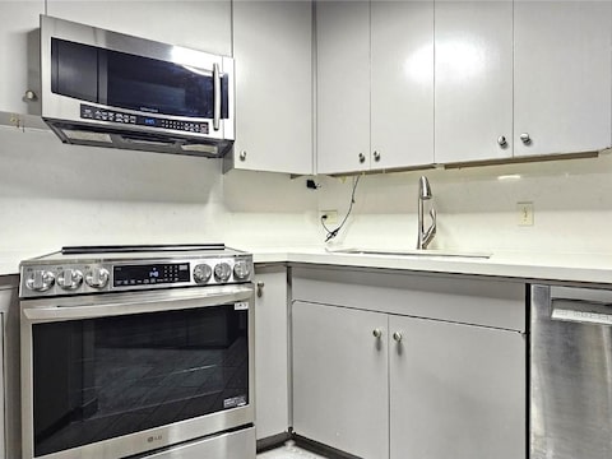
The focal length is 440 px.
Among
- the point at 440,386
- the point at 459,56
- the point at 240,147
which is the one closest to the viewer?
the point at 440,386

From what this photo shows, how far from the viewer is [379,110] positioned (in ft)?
7.38

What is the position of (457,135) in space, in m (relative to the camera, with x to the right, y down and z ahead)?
(0.69, -0.42, 1.95)

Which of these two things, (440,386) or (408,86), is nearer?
(440,386)

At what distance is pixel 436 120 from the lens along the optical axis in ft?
6.60

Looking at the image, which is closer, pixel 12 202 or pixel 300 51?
pixel 12 202

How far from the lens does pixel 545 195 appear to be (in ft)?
6.41

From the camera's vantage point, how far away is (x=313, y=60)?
257cm

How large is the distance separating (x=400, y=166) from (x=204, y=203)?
1119 millimetres

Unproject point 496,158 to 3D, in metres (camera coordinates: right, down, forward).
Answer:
(0.82, -0.30, 1.84)

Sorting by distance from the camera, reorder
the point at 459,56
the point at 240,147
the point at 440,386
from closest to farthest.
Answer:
the point at 440,386
the point at 459,56
the point at 240,147

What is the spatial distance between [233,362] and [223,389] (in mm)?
113

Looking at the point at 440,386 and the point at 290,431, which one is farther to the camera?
the point at 290,431

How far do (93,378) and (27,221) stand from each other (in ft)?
2.87

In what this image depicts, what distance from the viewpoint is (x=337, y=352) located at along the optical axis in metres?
1.94

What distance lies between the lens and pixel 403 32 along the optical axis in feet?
7.05

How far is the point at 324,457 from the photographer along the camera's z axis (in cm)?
202

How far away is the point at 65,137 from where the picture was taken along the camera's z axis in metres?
2.00

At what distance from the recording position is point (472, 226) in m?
2.19

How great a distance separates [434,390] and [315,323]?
62 cm

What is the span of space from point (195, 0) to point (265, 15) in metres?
0.39

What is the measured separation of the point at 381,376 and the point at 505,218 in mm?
977

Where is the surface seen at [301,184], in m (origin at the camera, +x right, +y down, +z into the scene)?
(-0.03, -0.30, 2.86)
